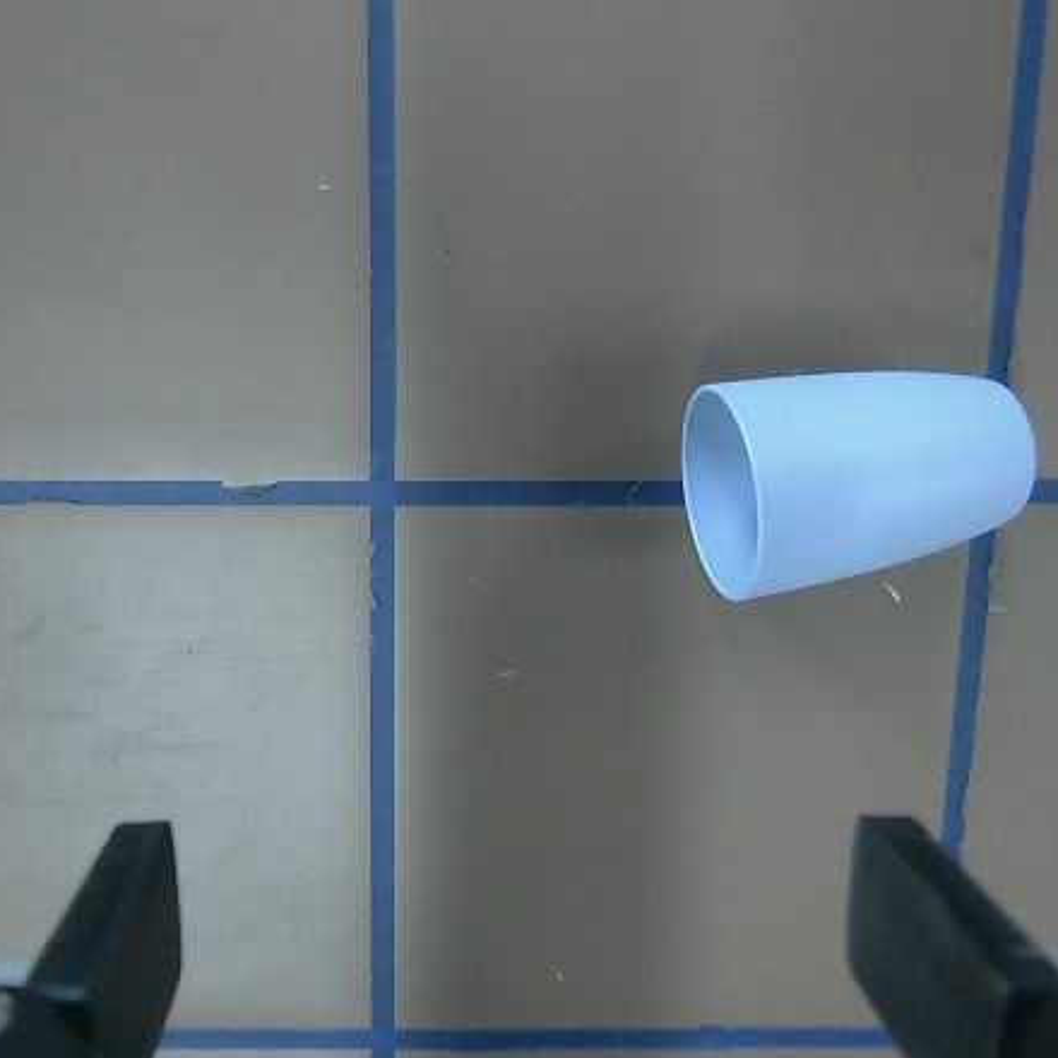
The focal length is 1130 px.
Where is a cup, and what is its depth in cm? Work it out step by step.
Pixel: (857, 484)
Endpoints: (850, 374), (869, 570)
Size in the image = √((869 − 850)² + (570 − 374)²) = 197 px
Physical size ≈ 7.0 cm
Depth = focal length × physical size ÷ size in the image = 1130 × 7.0 ÷ 197 = 40.2 cm
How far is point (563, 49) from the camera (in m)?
0.417
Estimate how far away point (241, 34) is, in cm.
41.7
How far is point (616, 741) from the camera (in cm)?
46.9
